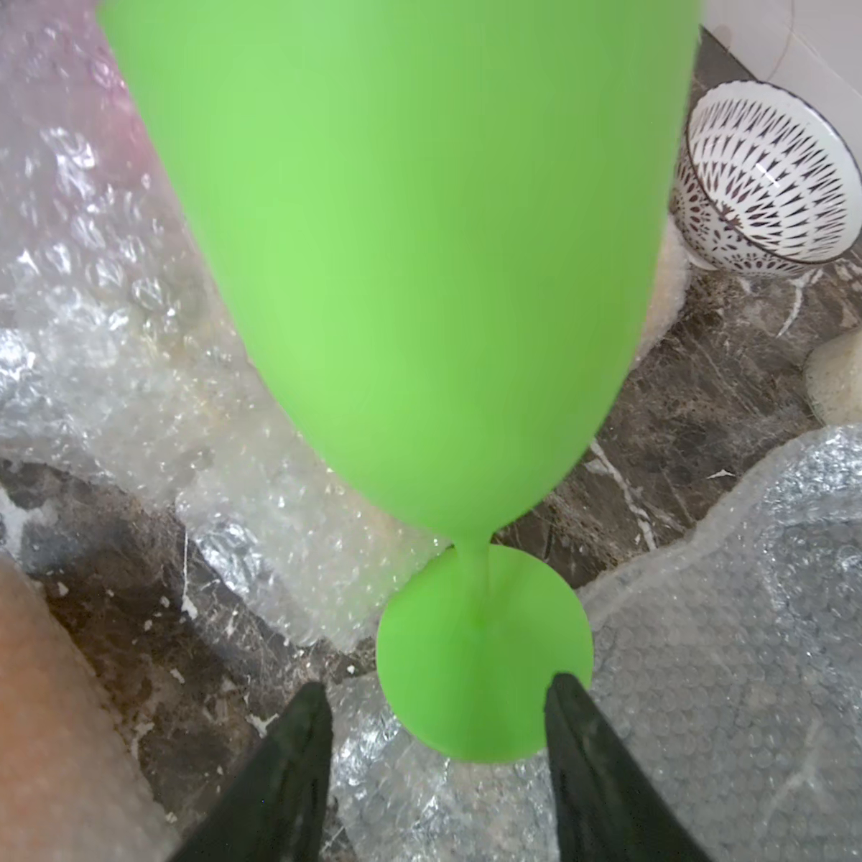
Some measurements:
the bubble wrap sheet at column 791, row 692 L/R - Right
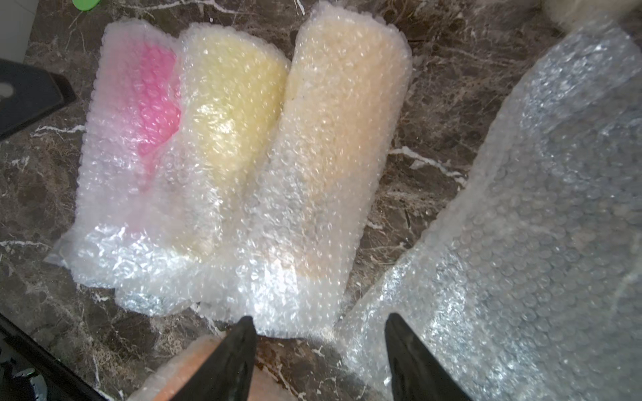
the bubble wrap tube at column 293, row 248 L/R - Left
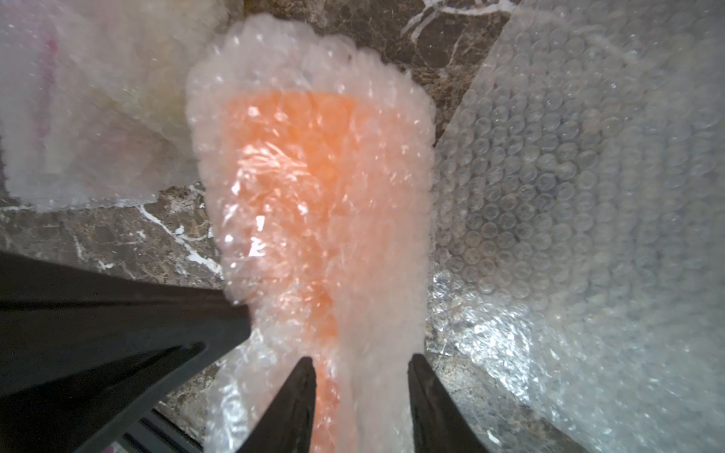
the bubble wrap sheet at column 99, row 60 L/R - Left
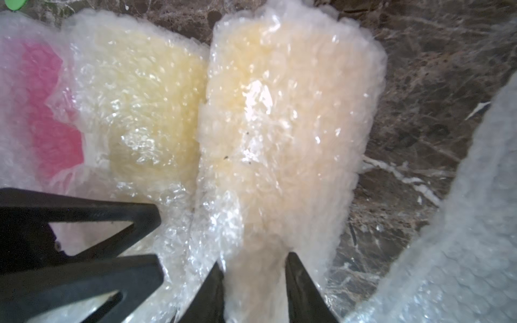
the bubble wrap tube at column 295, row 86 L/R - Right
